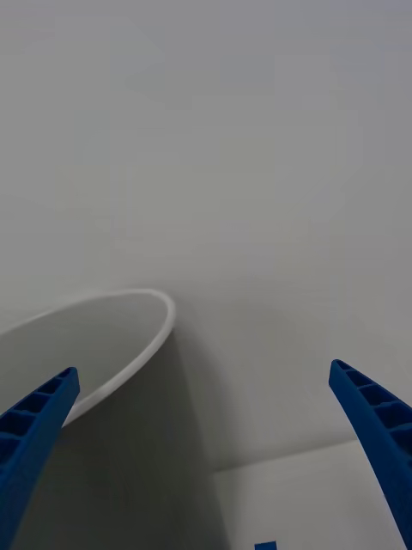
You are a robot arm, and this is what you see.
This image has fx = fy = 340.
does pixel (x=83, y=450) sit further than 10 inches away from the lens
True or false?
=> false
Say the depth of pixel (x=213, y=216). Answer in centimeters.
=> 28.9 centimeters from the camera.
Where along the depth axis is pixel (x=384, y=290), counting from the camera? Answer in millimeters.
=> I'd say 319 millimeters.
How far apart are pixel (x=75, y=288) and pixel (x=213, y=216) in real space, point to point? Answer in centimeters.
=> Around 14.6 centimeters.
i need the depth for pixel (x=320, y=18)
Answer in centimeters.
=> About 25.6 centimeters from the camera.
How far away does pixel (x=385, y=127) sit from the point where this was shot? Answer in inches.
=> Close to 10.8 inches.
